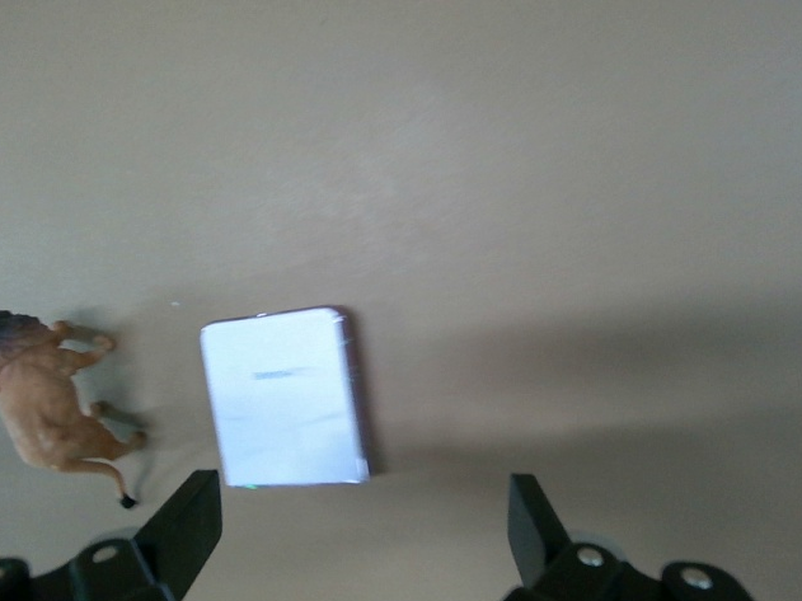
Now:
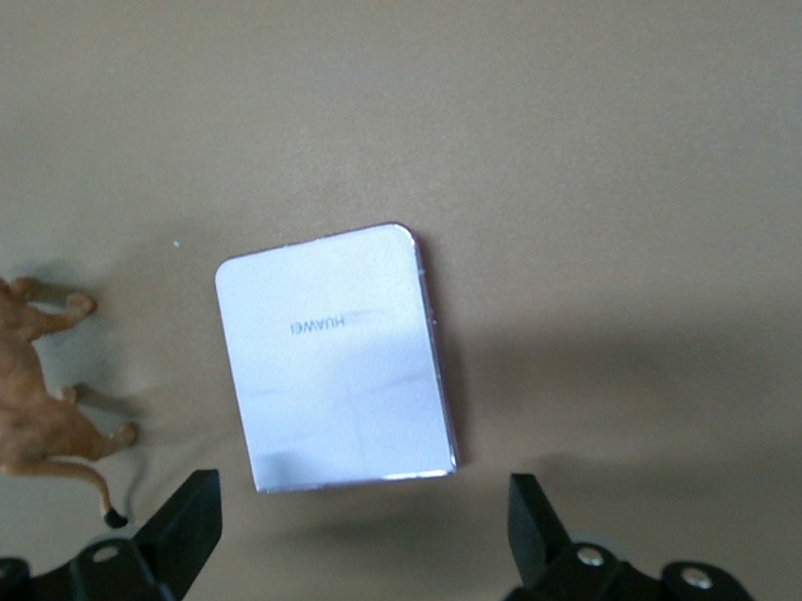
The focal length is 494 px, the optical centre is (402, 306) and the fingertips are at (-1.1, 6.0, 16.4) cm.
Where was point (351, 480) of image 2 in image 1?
[295, 483]
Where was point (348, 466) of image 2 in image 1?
[296, 473]
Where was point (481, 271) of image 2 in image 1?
[394, 337]
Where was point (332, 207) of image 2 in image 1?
[289, 285]
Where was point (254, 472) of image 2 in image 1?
[228, 473]
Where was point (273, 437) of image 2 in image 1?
[242, 450]
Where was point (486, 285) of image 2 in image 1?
[398, 347]
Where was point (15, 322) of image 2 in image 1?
[60, 364]
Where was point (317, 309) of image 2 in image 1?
[271, 364]
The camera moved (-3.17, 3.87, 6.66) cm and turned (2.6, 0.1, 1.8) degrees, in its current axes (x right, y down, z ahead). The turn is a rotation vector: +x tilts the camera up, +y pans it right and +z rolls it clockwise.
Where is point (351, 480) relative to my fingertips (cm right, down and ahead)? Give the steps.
In image 1: (295, 483)
Lens distortion: small
Without the rotation = (295, 483) rotated by (-2.6, -0.1, -1.8) degrees = (298, 512)
Disparity in x = 298 − 351 = -53 px
Pixels from centre = 298 − 402 = -104 px
Depth = (focal length × move right − pixels from centre × move ahead) / disparity = (494 × (-3.17) − (-104) × 6.66) / (-53) = (-1565.98 − (-692.64)) / (-53) = -873.34 / (-53) = 16.5 cm
Right of the camera = (x − centre x) × depth / focal length = (351 − 402) × 16.5 / 494 = -1.7 cm
Down from the camera = (y − centre y) × depth / focal length = (480 − 306) × 16.5 / 494 = 5.8 cm
From the fingertips = (right, down, depth) − fingertips = (-1.7, 5.8, 16.5) − (-1.1, 6.0, 16.4) = (-0.6, -0.2, 0.1) cm
Between the fingers? yes
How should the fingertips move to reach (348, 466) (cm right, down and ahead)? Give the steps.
In image 1: (296, 473)
Lens distortion: small
Without the rotation = (296, 473) rotated by (-2.6, -0.1, -1.8) degrees = (299, 502)
Disparity in x = 299 − 348 = -49 px
Pixels from centre = 299 − 402 = -103 px
Depth = (focal length × move right − pixels from centre × move ahead) / disparity = (494 × (-3.17) − (-103) × 6.66) / (-49) = (-1565.98 − (-685.98)) / (-49) = -880 / (-49) = 18.0 cm
Right of the camera = (x − centre x) × depth / focal length = (348 − 402) × 18.0 / 494 = -2.0 cm
Down from the camera = (y − centre y) × depth / focal length = (466 − 306) × 18.0 / 494 = 5.8 cm
From the fingertips = (right, down, depth) − fingertips = (-2.0, 5.8, 18.0) − (-1.1, 6.0, 16.4) = (-0.9, -0.2, 1.6) cm
Between the fingers? no
